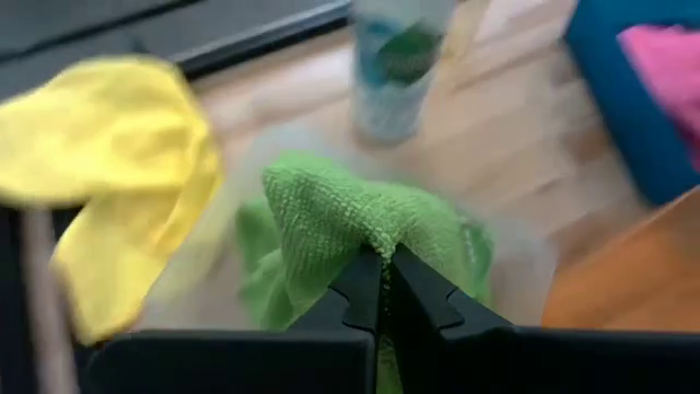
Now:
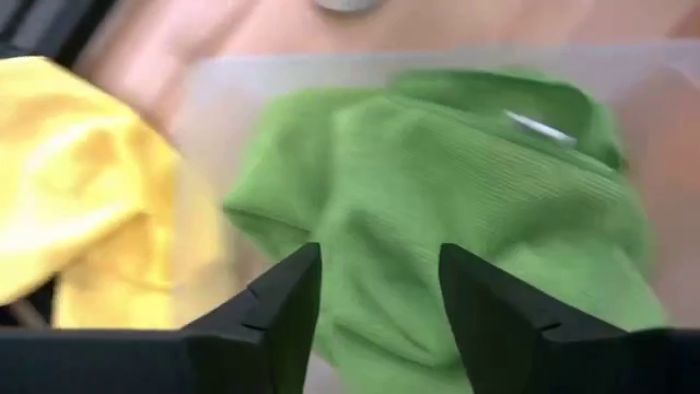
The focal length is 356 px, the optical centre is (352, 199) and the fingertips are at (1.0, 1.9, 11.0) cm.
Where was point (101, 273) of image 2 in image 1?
[115, 216]
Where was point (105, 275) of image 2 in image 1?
[117, 219]
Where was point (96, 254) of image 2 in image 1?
[123, 202]
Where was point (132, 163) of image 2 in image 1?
[191, 158]
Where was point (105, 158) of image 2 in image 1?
[174, 144]
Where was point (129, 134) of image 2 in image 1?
[199, 140]
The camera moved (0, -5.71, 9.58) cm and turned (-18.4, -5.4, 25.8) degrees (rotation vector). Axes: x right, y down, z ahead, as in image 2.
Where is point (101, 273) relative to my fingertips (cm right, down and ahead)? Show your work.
In image 1: (115, 216)
Lens distortion: small
Corrected for the turn = (115, 216) rotated by (18.4, 5.4, -25.8) degrees = (166, 196)
Parallax in y = 196 − 273 = -77 px
Pixels from centre = 196 − 199 = -3 px
Depth = (focal length × move down − pixels from centre × move ahead) / parallax = (356 × (-5.71) − (-3) × 9.58) / (-77) = (-2032.76 − (-28.74)) / (-77) = -2004.02 / (-77) = 26.0 cm
Right of the camera ≈ -18.6 cm
Down from the camera ≈ 5.4 cm
Offset = (right, down, depth) − fingertips = (-18.6, 5.4, 26.0) − (1.0, 1.9, 11.0) = (-19.6, 3.5, 15.0) cm
Is that point where the fingertips would close? no
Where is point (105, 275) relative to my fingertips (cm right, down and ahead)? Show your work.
In image 1: (117, 219)
Lens distortion: small
Corrected for the turn = (117, 219) rotated by (18.4, 5.4, -25.8) degrees = (169, 197)
Parallax in y = 197 − 275 = -78 px
Pixels from centre = 197 − 199 = -2 px
Depth = (focal length × move down − pixels from centre × move ahead) / parallax = (356 × (-5.71) − (-2) × 9.58) / (-78) = (-2032.76 − (-19.16)) / (-78) = -2013.6 / (-78) = 25.8 cm
Right of the camera ≈ -18.2 cm
Down from the camera ≈ 5.5 cm
Offset = (right, down, depth) − fingertips = (-18.2, 5.5, 25.8) − (1.0, 1.9, 11.0) = (-19.2, 3.6, 14.8) cm
Is that point where the fingertips would close? no
